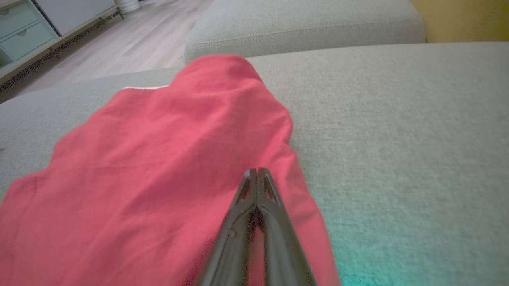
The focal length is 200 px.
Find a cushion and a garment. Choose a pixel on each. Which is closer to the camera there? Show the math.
Cushion: at (248, 28), depth: about 42.8 cm
Garment: at (112, 217), depth: about 7.8 cm
Compare the depths: 7.8 < 42.8
Closer to the camera: garment
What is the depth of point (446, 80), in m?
0.165
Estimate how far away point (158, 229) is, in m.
0.078
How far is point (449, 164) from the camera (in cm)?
11.2
